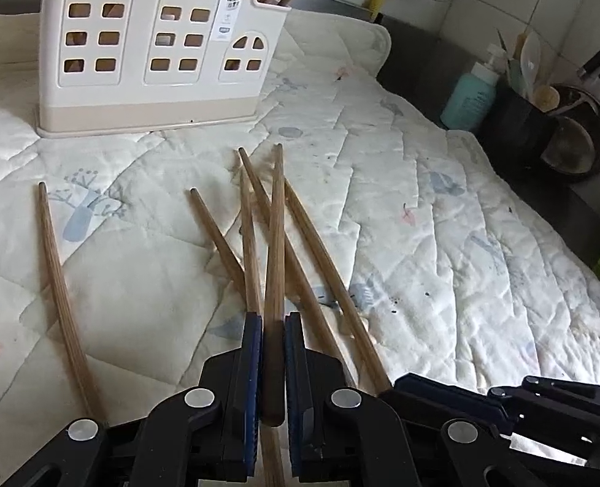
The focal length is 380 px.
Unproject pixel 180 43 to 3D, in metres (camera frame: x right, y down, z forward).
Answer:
(-0.081, -0.138, 0.225)

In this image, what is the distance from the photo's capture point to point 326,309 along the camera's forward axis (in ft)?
0.633

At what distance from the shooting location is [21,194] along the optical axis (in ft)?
0.558

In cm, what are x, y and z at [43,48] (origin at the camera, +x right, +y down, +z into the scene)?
(-16.2, -12.4, 17.6)

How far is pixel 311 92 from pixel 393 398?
372 millimetres

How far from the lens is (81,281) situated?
15.1cm

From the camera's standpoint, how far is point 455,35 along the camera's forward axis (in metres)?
0.593

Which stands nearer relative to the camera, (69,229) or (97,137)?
(69,229)

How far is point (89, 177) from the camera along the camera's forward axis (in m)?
0.200

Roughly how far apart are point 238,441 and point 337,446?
0.021 m

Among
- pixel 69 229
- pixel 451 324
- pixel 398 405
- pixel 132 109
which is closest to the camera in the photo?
pixel 398 405

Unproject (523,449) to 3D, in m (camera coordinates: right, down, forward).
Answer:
(0.129, 0.118, 0.164)

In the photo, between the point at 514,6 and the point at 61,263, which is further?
the point at 514,6

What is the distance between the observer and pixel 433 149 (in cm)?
41.7

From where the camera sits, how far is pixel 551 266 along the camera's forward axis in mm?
321

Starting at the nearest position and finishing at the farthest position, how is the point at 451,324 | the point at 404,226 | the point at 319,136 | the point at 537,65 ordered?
the point at 451,324, the point at 404,226, the point at 319,136, the point at 537,65

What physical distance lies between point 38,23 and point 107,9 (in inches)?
6.18

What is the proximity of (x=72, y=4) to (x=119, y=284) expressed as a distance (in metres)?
0.171

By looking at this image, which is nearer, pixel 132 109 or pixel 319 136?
pixel 132 109

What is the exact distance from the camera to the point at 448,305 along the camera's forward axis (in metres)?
0.226

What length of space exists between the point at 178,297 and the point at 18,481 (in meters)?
0.123

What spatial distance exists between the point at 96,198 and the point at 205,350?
110mm

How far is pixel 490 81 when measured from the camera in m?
0.495
